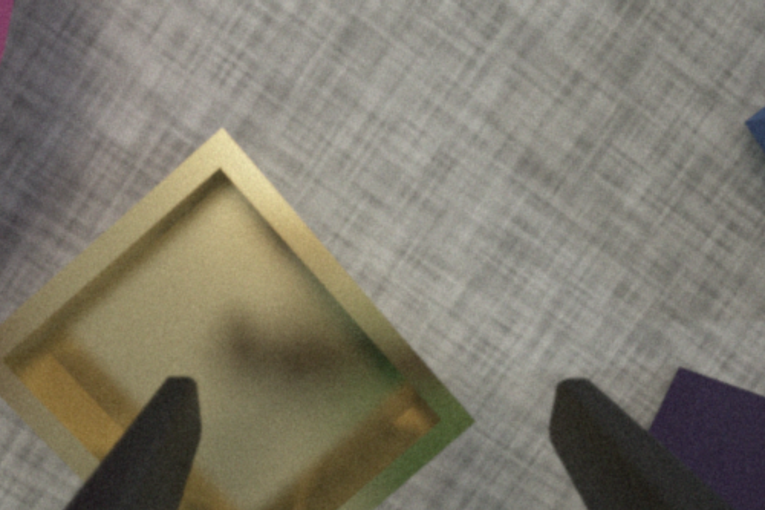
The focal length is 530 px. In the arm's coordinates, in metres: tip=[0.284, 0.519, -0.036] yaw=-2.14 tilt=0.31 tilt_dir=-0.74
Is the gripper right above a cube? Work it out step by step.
Cube: at (745, 452)
Going straight down, the gripper lands at: (352, 353)
Offset right in the image ≈ 0.100 m
Offset up in the image ≈ -0.019 m
Image right, in the arm's axes = (cos(yaw), sin(yaw)) = (cos(-2.14), sin(-2.14)) = (-0.539, -0.842)
Image up, in the arm's axes = (-sin(yaw), cos(yaw)) = (0.842, -0.539)
Move = offset right × image right + offset up × image up = 0.100 × (-0.539, -0.842) + (-0.019) × (0.842, -0.539) = (-0.070, -0.074) m
Target = tip + move = (0.284, 0.519) + (-0.070, -0.074) = (0.214, 0.445) m
Distance to move = √((-0.070)² + (-0.074)²) = 0.102 m
Lined up (within 0.02 m)? 0.102 ≥ 0.02, so no
